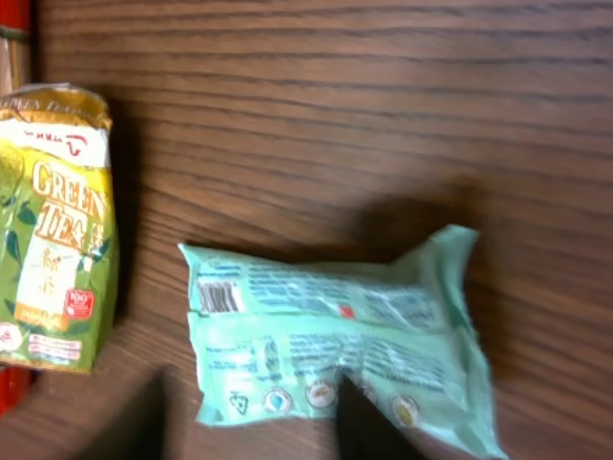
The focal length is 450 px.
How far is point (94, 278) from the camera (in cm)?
20.7
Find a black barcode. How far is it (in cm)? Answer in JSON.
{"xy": [216, 290], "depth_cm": 19.1}
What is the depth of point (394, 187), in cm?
17.5
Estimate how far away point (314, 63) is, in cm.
17.6
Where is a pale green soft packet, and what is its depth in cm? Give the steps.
Pixel: (297, 325)
Endpoints: (198, 362), (476, 342)
Size in the image = √((476 - 198)² + (362 - 342)²) = 279 px
True size ≈ 11.3 cm
Distance = focal length × true size / size in the image = 450 × 11.3 / 279 = 18.2 cm
